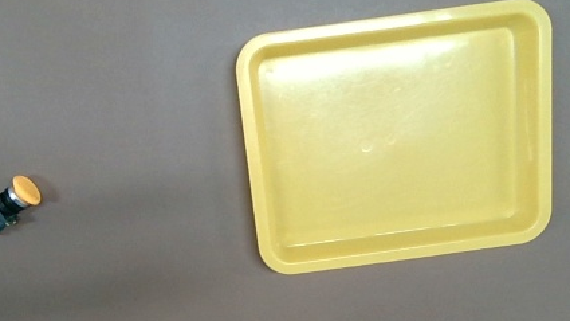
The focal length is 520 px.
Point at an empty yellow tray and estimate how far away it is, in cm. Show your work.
Pixel: (397, 132)
Opposite edges: (245, 157), (551, 117)
Span in pixels = sqrt((551 - 245)^2 + (157 - 117)^2) = 309 px
Physical span ≈ 33.7 cm
Distance from the camera = focal length * physical span / span in pixels = 520 * 33.7 / 309 = 56.7 cm
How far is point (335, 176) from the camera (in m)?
0.597
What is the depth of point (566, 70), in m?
0.571
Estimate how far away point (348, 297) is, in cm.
62.9
